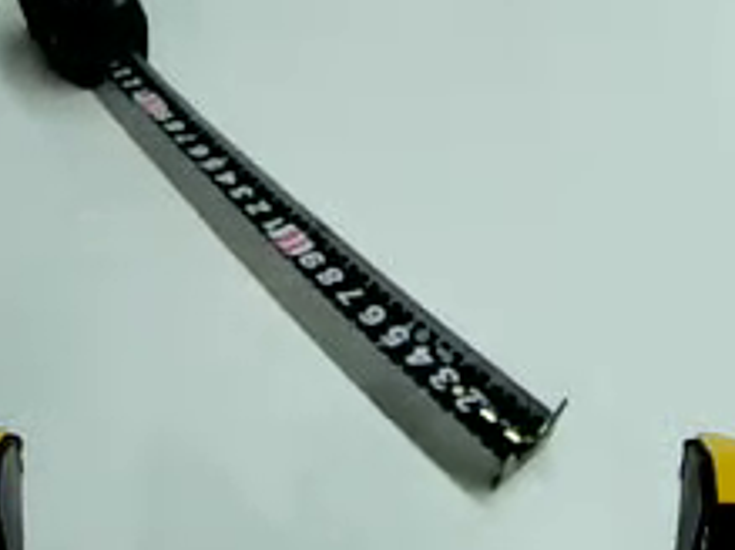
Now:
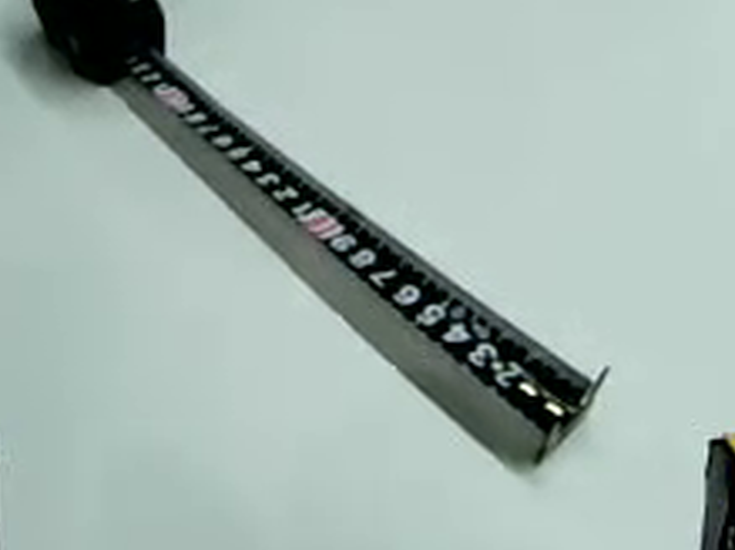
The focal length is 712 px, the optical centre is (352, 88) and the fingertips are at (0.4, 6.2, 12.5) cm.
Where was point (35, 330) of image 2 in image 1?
[9, 331]
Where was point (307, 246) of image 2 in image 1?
[276, 261]
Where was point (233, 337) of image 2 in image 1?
[200, 348]
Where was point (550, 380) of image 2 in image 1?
[510, 407]
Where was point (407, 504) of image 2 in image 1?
[364, 523]
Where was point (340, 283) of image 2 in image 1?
[307, 300]
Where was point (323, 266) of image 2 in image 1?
[292, 282]
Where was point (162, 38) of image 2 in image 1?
[145, 43]
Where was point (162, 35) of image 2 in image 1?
[145, 40]
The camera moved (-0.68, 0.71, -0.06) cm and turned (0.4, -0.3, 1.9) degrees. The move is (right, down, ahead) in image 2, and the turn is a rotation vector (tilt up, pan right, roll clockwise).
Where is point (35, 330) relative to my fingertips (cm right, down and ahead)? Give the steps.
Match in image 1: (9, 331)
Lens distortion: too large to triangulate
Estimated depth ≈ 20.3 cm
Right of the camera ≈ -10.2 cm
Down from the camera ≈ 7.7 cm
From the fingertips = (right, down, depth) - fingertips = (-10.2, 7.7, 20.3) - (0.4, 6.2, 12.5) = (-10.6, 1.5, 7.8) cm
Would the fingertips close on that exact spot? no
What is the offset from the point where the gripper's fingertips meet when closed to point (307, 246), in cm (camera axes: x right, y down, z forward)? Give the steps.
Match in image 1: (276, 261)
Lens distortion: small
Corrected for the turn = (276, 261) rotated by (-0.4, 0.3, -1.9) degrees = (286, 269)
Parallax in y = 269 - 246 = 23 px
Pixels from centre = 269 - 88 = 181 px
Depth = (focal length * move down - pixels from centre * move ahead) / parallax = (712 * 0.71 - 181 * (-0.06)) / 23 = (505.52 - (-10.86)) / 23 = 516.38 / 23 = 22.5 cm
Right of the camera = (x - centre x) * depth / focal length = (307 - 352) * 22.5 / 712 = -1.4 cm
Down from the camera = (y - centre y) * depth / focal length = (246 - 88) * 22.5 / 712 = 5.0 cm
From the fingertips = (right, down, depth) - fingertips = (-1.4, 5.0, 22.5) - (0.4, 6.2, 12.5) = (-1.8, -1.2, 10.0) cm
Would the fingertips close on that exact spot? no
